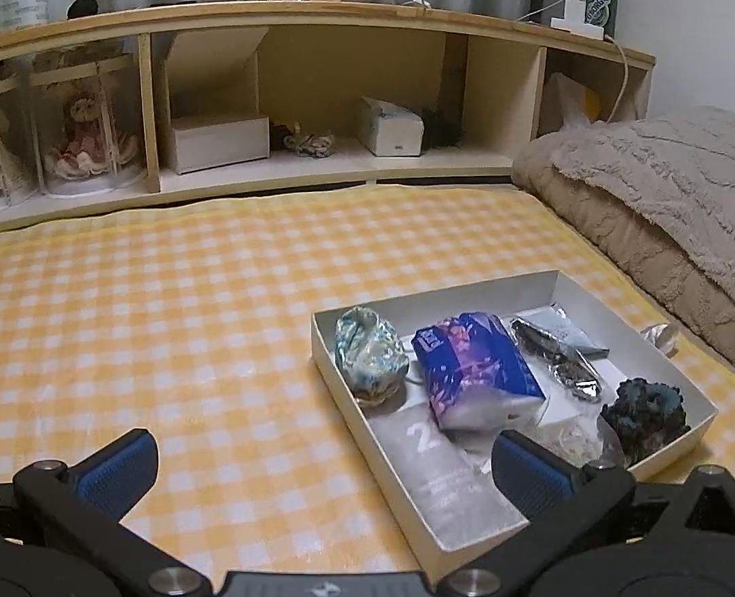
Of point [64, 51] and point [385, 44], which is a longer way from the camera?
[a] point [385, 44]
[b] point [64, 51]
[a] point [385, 44]
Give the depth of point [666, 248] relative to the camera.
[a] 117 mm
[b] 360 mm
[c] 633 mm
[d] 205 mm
[c] 633 mm
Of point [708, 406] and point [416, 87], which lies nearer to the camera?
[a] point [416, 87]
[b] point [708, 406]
[b] point [708, 406]
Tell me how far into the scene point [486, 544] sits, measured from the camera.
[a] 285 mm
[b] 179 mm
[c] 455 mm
[a] 285 mm
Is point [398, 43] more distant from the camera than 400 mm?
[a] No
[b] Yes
[b] Yes
